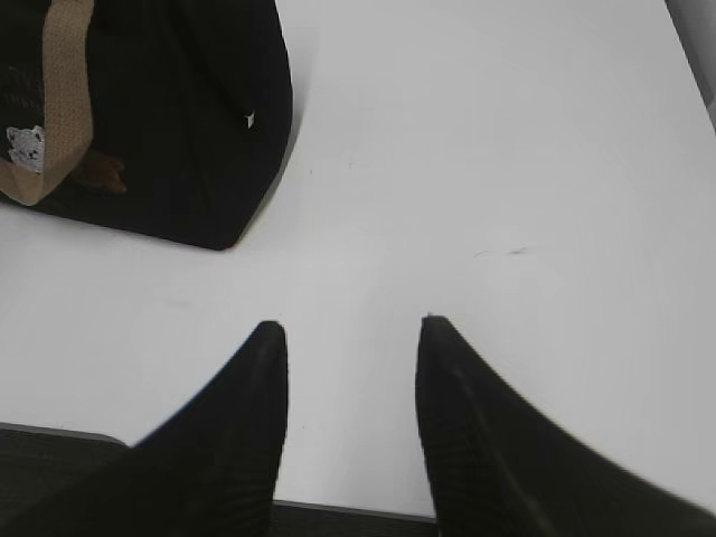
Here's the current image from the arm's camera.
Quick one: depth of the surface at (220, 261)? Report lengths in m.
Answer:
Approximately 0.353 m.
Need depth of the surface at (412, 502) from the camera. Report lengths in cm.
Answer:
Approximately 28.9 cm.
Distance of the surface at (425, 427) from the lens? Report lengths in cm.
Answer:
Approximately 11.2 cm.
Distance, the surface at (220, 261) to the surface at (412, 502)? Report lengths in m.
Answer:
Approximately 0.182 m.
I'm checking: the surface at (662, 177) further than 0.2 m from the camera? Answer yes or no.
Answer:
Yes.
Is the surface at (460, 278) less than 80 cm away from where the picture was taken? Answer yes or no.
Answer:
Yes.
